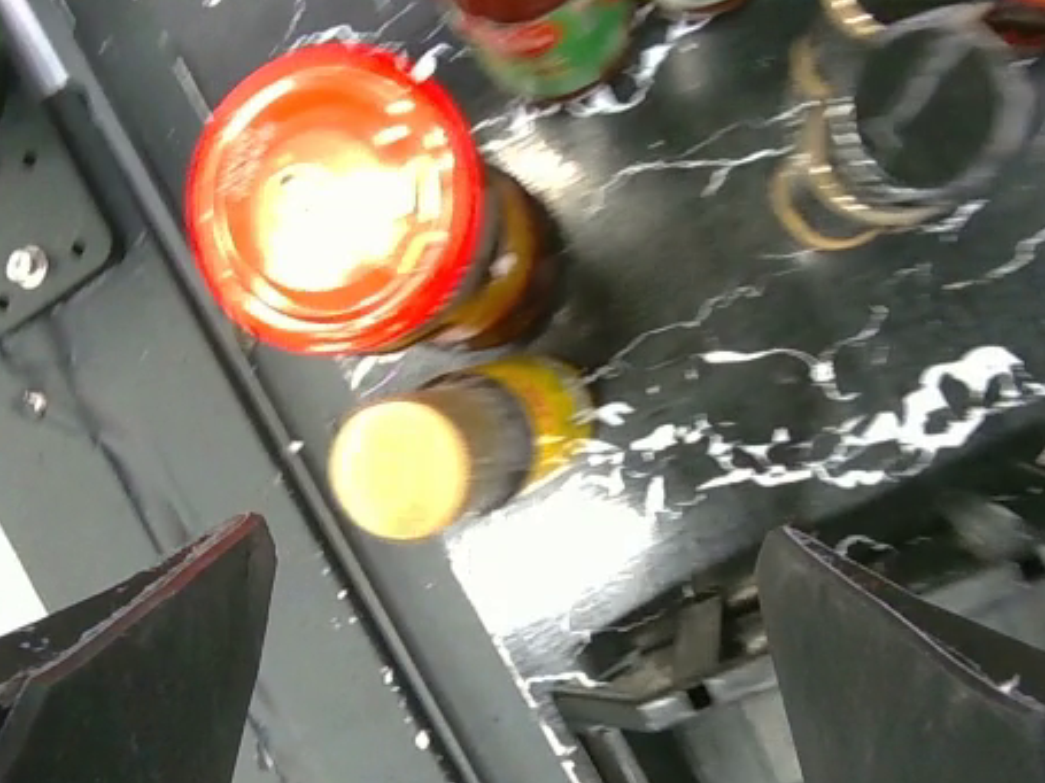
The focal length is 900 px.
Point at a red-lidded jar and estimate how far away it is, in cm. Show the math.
Position in the image: (357, 230)
Endpoints: (374, 49), (374, 352)
Apparent size = 352 − 49 = 303 px
Physical size ≈ 6.3 cm
Distance from the camera = focal length × physical size / apparent size = 900 × 6.3 / 303 = 18.7 cm
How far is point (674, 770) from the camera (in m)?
0.308
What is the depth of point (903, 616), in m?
0.096
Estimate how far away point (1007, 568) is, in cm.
22.0
